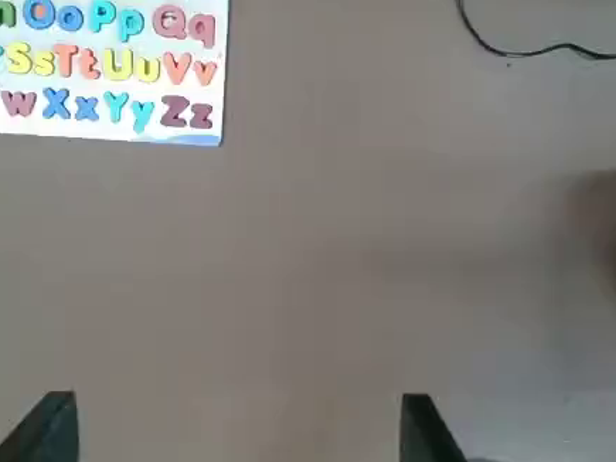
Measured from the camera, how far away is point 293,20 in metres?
0.573

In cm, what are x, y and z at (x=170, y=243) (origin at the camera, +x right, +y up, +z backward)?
(-15.6, -1.4, -61.4)

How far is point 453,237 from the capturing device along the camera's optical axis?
2.061 ft

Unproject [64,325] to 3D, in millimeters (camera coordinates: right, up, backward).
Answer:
(-286, -111, -627)

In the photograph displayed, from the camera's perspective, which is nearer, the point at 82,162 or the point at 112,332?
the point at 82,162

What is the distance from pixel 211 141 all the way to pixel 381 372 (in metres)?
0.332

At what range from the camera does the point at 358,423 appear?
26.35 inches

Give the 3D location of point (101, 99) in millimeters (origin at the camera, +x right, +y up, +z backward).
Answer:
(-223, 142, -578)

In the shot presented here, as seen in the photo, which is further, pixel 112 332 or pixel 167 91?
pixel 112 332

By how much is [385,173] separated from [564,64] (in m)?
0.219

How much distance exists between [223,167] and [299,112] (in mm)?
103

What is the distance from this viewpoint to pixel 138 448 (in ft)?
2.176

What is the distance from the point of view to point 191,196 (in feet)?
1.983

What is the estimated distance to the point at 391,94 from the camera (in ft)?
1.946

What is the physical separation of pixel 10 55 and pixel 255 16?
26.7 centimetres

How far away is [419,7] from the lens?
577mm

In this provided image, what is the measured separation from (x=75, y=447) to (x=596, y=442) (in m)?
0.714

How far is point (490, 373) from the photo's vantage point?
0.663m

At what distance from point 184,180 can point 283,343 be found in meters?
0.220

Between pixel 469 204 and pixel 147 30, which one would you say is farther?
pixel 469 204

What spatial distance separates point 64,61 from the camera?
1.863ft
